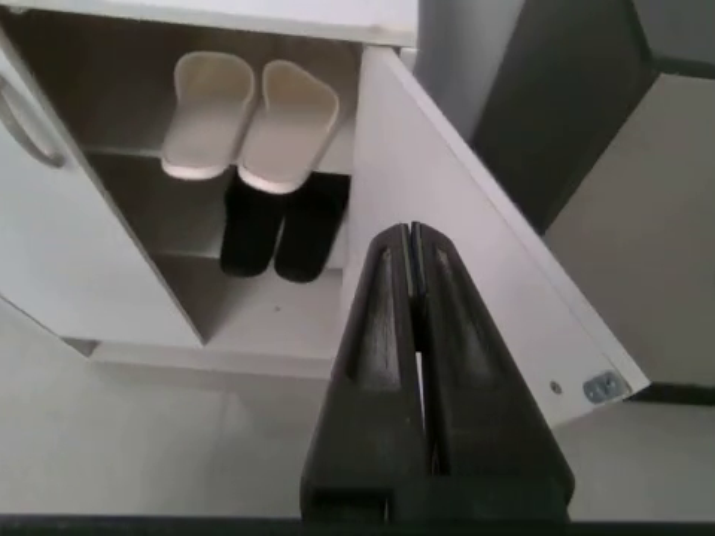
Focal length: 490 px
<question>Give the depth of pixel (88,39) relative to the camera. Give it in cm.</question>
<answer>59.5</answer>
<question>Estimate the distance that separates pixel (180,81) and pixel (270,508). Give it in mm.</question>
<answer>794</answer>
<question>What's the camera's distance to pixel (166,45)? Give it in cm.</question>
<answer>60.4</answer>
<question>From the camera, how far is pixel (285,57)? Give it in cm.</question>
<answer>59.3</answer>
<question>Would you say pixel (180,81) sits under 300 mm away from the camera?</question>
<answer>No.</answer>
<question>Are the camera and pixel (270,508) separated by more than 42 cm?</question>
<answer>Yes.</answer>
